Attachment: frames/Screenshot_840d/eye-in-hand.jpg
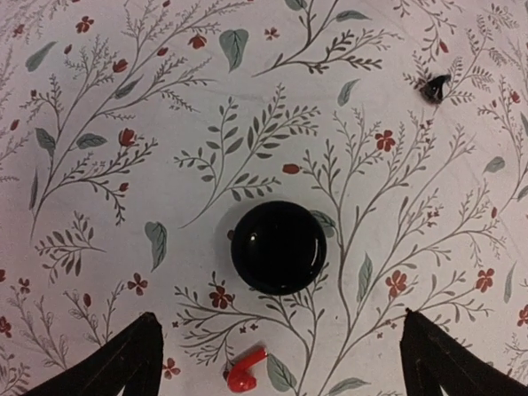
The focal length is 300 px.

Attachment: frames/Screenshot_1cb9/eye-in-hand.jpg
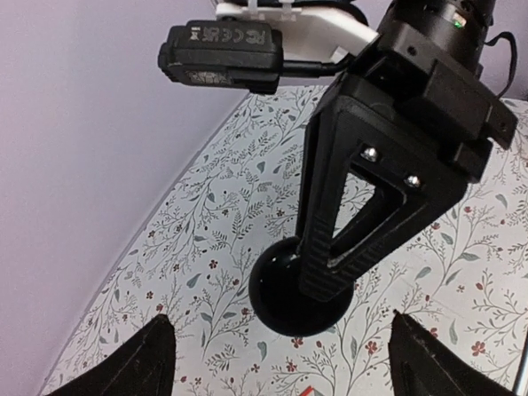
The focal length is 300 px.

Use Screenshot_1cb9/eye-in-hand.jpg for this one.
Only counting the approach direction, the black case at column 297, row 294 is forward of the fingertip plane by 1.1 inches.
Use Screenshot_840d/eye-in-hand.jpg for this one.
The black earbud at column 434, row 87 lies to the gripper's right.
